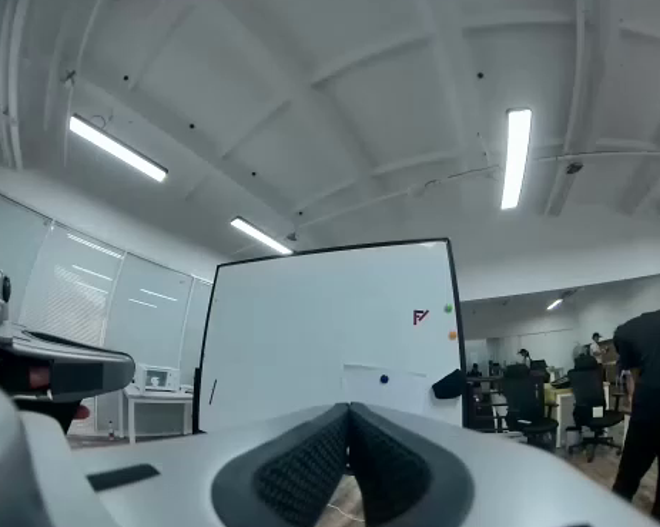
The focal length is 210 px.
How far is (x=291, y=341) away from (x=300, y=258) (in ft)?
1.312

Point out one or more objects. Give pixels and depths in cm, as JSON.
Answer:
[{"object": "paper", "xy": [388, 388], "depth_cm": 67.7}]

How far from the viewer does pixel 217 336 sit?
1.022 meters

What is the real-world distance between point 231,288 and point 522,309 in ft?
17.114

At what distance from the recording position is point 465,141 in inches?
95.93

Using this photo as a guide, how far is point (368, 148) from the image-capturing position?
289.1 centimetres

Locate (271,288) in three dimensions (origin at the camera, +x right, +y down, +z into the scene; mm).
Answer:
(-287, 118, 1036)

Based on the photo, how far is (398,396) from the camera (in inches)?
25.67

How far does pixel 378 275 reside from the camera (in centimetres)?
89.2

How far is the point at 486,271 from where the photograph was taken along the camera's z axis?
11.162ft

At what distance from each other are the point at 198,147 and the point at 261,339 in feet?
10.004

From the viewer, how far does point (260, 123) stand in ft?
8.385

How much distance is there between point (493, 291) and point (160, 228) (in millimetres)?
5884

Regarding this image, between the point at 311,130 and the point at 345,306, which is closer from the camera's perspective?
the point at 345,306

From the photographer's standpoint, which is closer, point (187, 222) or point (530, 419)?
point (530, 419)

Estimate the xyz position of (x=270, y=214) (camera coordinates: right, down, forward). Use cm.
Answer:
(-115.4, -96.0, 413.6)

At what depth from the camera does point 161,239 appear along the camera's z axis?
3.178 m

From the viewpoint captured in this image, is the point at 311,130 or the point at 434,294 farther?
the point at 311,130
